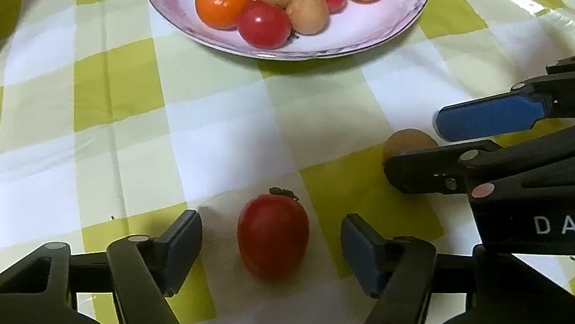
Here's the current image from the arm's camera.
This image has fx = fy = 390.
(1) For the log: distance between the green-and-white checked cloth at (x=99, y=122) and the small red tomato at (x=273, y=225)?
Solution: approx 118 millimetres
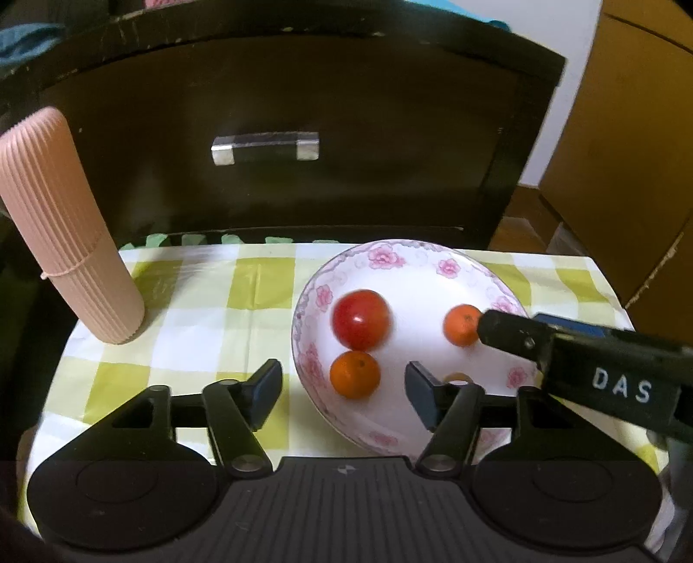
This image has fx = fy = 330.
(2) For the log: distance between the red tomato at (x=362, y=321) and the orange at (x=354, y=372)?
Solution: approx 36 millimetres
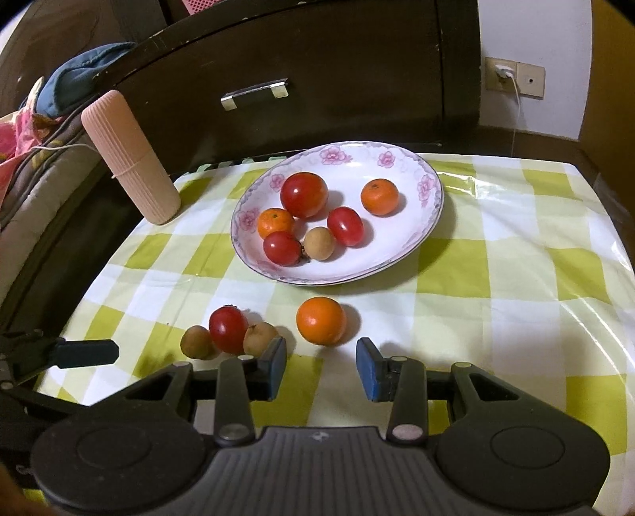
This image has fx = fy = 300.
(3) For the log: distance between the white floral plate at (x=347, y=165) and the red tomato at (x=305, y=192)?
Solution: approx 79 millimetres
